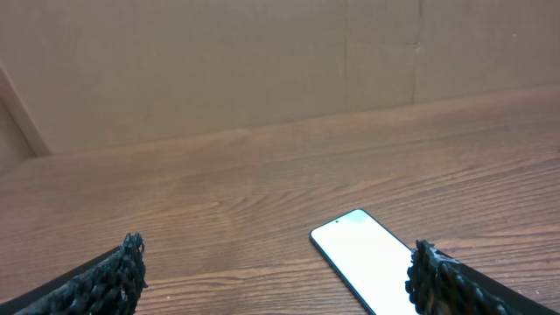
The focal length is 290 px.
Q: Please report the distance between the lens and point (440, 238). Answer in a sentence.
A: Its depth is about 30.0 cm.
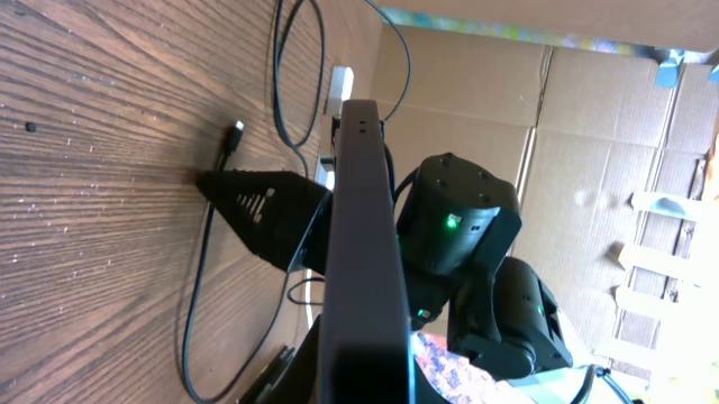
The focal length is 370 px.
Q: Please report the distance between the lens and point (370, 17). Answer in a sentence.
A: Its depth is about 80.2 cm.
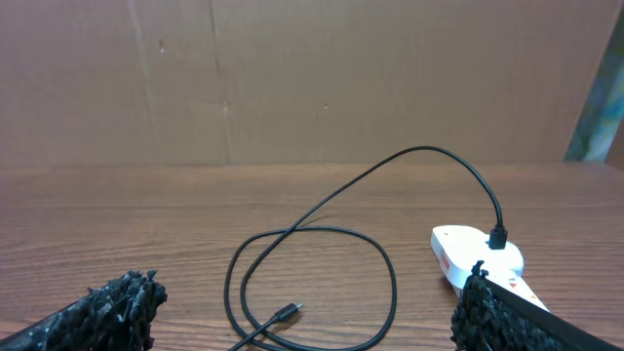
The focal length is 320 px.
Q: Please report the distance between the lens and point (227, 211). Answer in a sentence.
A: Its depth is about 48.5 cm.
